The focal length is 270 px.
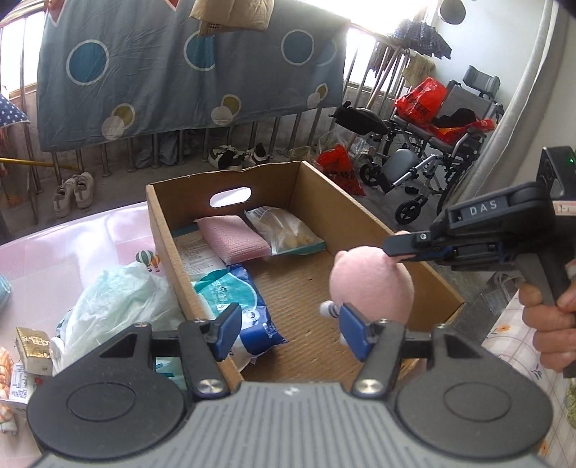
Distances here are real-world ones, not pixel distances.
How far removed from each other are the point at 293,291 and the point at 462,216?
0.903 ft

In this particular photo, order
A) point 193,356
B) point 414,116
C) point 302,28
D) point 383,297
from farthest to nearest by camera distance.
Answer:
point 414,116, point 302,28, point 383,297, point 193,356

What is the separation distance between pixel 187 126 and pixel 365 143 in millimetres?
1133

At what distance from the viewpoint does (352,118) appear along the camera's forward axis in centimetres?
120.7

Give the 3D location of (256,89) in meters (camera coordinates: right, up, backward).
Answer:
(-0.188, 0.845, -1.282)

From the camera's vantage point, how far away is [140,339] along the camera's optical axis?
7.9 centimetres

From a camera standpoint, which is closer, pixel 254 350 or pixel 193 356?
pixel 193 356

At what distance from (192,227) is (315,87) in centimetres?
141.8

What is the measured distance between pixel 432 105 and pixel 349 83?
62.8 centimetres

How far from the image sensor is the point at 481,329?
3.105ft

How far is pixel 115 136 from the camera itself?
1048 millimetres

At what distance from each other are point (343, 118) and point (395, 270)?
4.005ft

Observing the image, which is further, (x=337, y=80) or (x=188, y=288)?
(x=337, y=80)

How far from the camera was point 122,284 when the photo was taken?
8.51 inches

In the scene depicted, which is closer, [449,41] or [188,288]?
[188,288]

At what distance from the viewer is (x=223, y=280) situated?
319 millimetres

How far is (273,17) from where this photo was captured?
3.313 feet

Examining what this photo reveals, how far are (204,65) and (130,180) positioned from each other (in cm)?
70.4

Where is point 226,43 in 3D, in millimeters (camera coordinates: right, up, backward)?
(-315, 991, -1019)

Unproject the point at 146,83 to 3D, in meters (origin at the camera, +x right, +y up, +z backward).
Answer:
(-0.683, 0.760, -0.965)

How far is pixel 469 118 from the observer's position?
112.4cm

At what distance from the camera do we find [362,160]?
1.71 m

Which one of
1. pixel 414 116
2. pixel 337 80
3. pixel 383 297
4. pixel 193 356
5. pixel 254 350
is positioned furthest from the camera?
pixel 337 80
